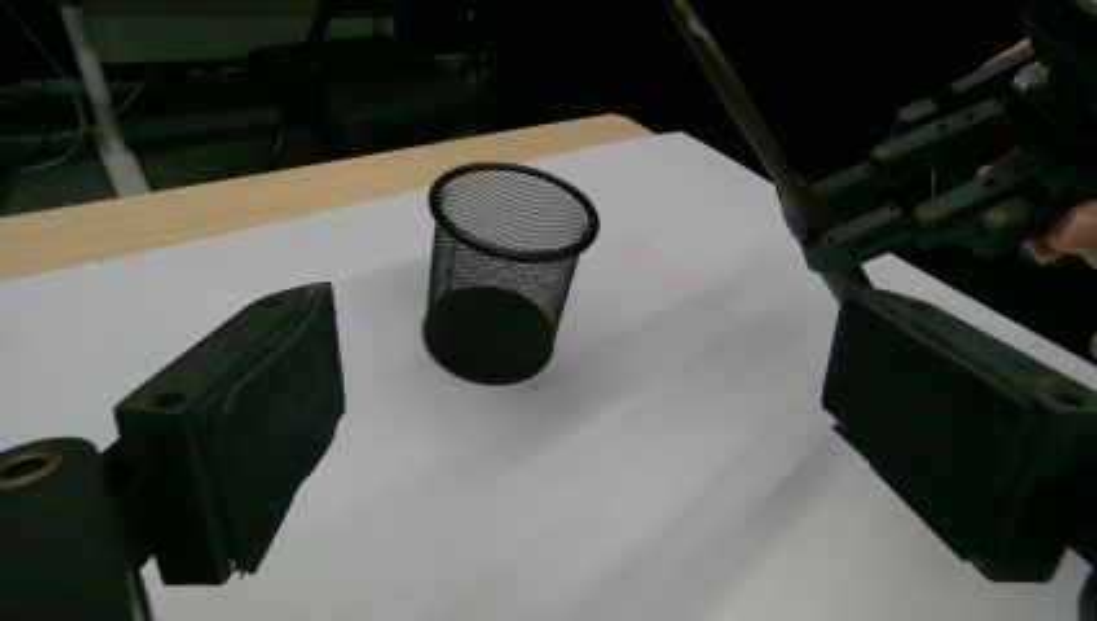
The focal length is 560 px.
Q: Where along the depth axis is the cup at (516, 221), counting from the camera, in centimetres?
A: Maybe 33.8 cm.
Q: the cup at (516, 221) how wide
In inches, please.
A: That'd be about 3.0 in.
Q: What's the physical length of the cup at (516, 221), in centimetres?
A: It's about 12.6 cm long.
